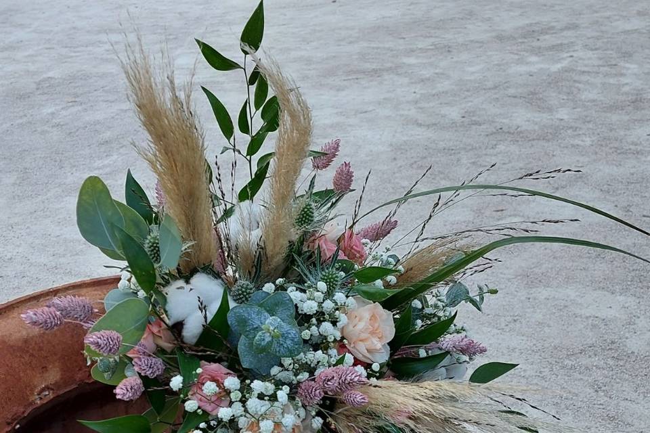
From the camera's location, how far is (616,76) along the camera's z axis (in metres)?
3.42

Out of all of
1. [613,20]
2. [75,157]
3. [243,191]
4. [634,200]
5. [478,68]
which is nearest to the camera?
[243,191]

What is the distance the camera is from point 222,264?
68 cm

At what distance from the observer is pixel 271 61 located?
59 cm

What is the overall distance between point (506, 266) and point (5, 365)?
1533 millimetres

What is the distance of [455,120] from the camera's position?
2.98 metres

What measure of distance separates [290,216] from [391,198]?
1764 mm

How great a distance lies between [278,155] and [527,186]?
1.90m

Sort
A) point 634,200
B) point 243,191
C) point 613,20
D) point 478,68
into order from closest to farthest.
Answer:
point 243,191 < point 634,200 < point 478,68 < point 613,20

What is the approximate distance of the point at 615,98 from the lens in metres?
3.17

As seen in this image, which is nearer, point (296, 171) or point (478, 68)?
point (296, 171)

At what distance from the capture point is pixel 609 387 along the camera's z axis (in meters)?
1.59

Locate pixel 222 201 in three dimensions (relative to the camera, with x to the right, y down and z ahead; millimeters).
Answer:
(-108, -15, 744)

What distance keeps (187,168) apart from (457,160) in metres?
2.16

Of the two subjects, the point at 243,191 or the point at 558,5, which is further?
the point at 558,5

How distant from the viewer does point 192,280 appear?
617 millimetres

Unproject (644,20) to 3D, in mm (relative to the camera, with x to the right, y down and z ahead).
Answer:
(1963, -1205, 4340)

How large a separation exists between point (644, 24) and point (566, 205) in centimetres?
252

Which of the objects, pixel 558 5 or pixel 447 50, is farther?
pixel 558 5

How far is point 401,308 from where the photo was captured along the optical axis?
72 cm

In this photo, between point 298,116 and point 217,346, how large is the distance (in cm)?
22

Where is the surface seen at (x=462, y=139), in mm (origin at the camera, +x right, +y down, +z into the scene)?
(543, -307, 2795)

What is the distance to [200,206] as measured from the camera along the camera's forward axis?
0.58 metres
